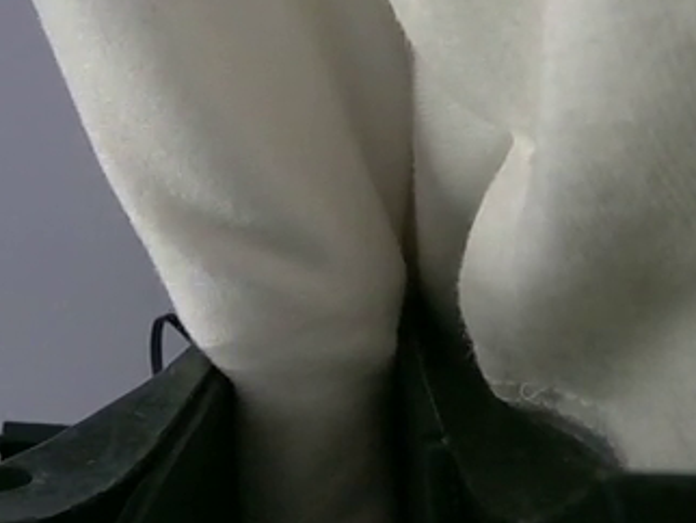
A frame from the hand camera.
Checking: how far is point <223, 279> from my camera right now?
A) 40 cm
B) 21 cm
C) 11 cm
C) 11 cm
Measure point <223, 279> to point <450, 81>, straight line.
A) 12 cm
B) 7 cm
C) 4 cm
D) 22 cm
C) 4 cm
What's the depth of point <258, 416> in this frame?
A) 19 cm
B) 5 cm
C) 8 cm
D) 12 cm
D) 12 cm
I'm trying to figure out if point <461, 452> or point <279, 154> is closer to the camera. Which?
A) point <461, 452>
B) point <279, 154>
A) point <461, 452>
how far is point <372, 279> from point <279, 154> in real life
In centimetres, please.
2 cm
